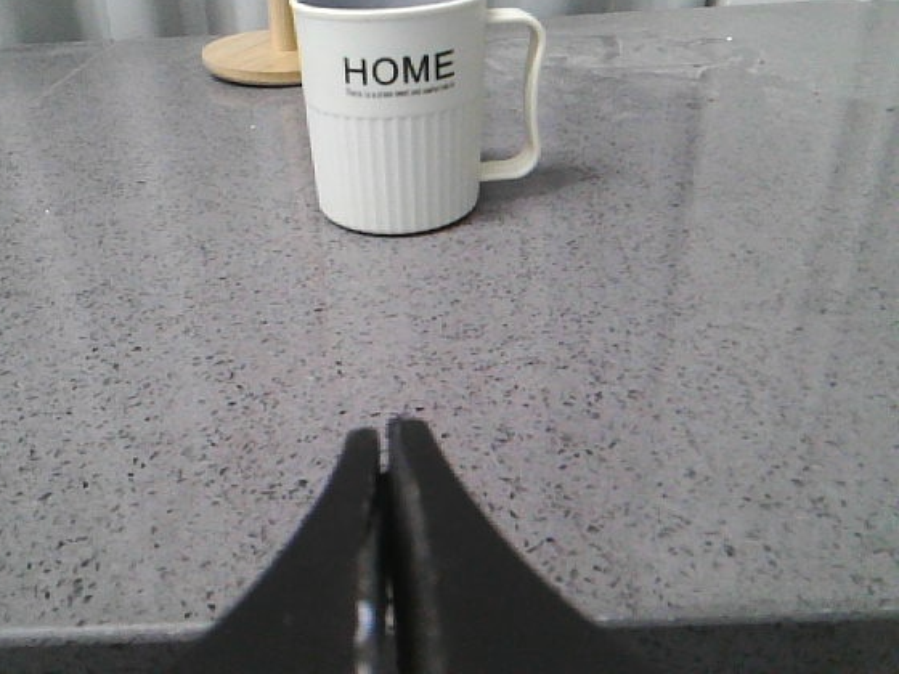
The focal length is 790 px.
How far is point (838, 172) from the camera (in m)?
0.39
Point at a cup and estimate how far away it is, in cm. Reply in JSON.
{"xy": [402, 103], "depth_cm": 31.8}
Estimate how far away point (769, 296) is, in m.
0.29
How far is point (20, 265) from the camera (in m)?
0.34
